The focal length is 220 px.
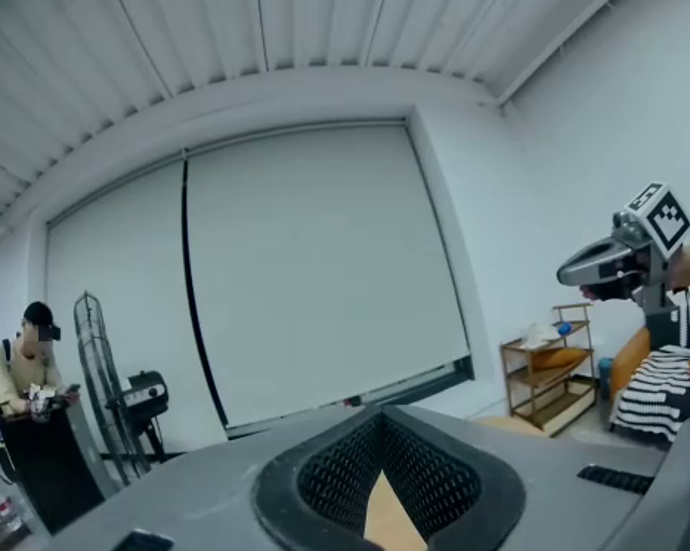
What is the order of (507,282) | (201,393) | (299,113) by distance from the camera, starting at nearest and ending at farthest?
(201,393) < (507,282) < (299,113)

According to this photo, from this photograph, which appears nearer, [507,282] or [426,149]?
[507,282]

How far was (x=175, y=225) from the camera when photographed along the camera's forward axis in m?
1.350

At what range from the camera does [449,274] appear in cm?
147.5

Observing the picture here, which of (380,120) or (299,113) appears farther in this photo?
(380,120)

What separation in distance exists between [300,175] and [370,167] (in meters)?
0.490

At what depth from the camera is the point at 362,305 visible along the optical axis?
1.381 m

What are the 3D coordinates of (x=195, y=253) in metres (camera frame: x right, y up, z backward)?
(-0.959, 0.155, -1.333)

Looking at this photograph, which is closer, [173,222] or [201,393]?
[201,393]

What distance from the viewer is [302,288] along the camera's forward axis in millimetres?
1362

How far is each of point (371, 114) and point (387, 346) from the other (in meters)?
1.729

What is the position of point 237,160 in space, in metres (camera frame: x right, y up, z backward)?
(-0.770, 0.818, -1.461)

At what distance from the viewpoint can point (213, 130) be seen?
4.481 ft

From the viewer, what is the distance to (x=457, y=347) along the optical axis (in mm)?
1395

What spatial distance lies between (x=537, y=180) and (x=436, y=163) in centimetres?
101.6

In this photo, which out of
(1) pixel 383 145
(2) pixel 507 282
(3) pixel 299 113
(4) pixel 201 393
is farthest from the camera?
(1) pixel 383 145

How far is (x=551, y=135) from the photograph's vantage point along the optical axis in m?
1.225

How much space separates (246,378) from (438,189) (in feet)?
5.859

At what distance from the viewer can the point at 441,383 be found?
147.1cm

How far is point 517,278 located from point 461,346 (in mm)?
644

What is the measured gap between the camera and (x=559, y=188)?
4.239 feet

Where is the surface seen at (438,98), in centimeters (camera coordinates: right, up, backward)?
(70.8, 147.9, -149.3)

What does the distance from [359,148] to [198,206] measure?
1.191 m
